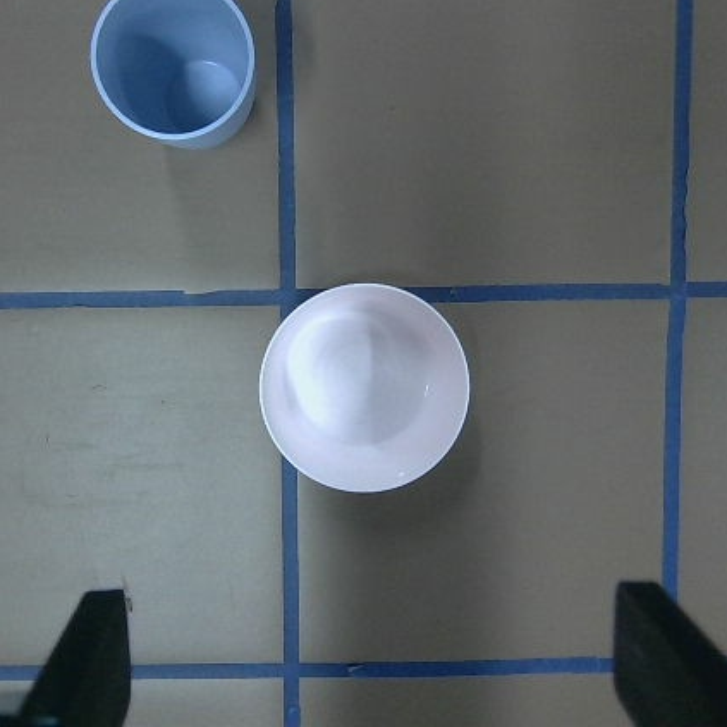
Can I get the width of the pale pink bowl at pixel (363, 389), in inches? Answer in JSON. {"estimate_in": 4.7}
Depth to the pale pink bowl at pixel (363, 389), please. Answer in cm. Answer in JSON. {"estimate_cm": 49.6}
